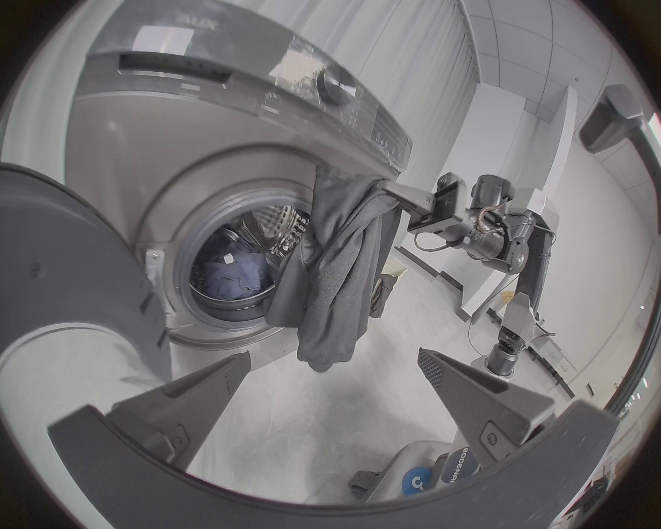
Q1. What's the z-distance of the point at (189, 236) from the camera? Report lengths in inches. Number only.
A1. 7.7

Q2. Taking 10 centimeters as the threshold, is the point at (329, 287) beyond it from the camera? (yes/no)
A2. Yes.

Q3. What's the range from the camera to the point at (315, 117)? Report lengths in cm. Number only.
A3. 19.7

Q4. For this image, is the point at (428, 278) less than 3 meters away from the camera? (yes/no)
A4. Yes.

